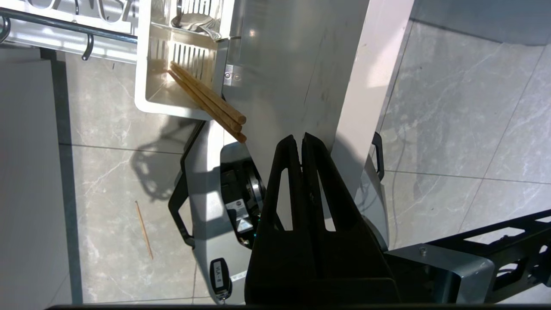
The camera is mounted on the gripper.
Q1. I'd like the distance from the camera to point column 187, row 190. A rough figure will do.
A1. 28in.

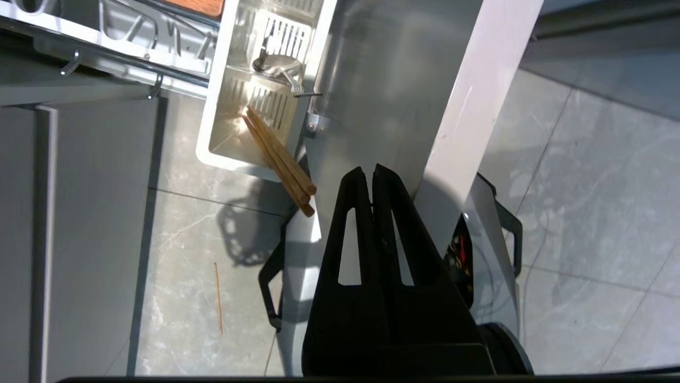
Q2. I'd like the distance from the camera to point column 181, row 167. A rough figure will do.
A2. 34in.

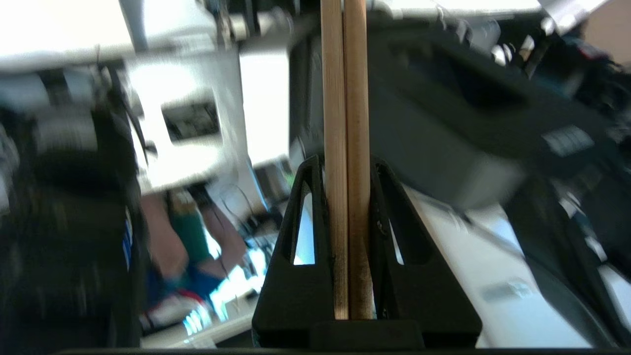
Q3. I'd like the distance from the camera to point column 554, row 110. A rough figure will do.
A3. 10in.

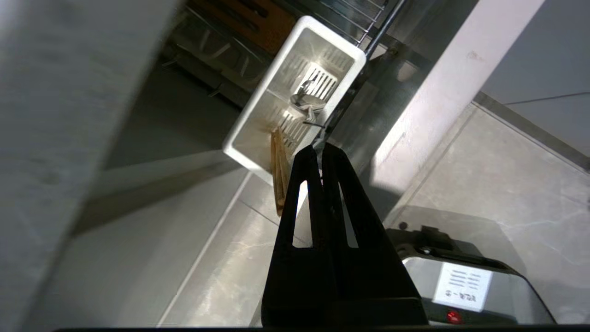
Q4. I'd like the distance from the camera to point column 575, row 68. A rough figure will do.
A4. 17in.

